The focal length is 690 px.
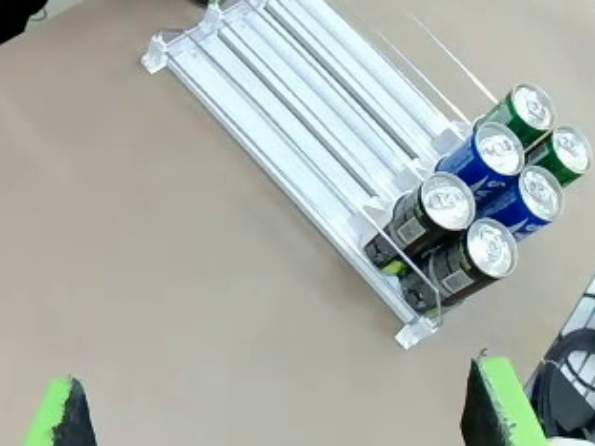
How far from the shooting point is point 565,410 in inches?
33.16

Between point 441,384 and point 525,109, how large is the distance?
268mm

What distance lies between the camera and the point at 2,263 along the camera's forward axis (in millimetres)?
533

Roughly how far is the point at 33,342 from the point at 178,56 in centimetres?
31.3

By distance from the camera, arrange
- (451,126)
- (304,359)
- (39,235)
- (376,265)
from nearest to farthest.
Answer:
(39,235)
(304,359)
(376,265)
(451,126)

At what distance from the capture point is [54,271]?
547 millimetres

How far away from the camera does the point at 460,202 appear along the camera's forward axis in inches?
22.22

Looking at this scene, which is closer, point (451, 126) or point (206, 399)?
point (206, 399)

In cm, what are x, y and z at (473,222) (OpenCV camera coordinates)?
(16.2, 0.0, 62.3)

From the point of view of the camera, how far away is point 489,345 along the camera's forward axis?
2.219 ft

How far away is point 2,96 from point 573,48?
2.506ft

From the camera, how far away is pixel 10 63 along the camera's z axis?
1.970 feet

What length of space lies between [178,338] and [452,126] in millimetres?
386

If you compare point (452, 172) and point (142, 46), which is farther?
point (142, 46)

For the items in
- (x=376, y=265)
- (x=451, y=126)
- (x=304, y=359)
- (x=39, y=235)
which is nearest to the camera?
(x=39, y=235)

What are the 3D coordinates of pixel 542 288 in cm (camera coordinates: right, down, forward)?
(27.1, 7.4, 73.1)

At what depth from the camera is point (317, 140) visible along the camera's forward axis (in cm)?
68.6

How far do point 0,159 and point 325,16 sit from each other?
1.292 ft

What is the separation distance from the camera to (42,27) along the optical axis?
62.5 centimetres

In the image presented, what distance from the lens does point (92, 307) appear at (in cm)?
54.8

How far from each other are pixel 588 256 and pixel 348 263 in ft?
1.06

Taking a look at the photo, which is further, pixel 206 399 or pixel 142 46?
pixel 142 46

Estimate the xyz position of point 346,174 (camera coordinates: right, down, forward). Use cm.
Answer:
(4.8, -4.8, 68.1)
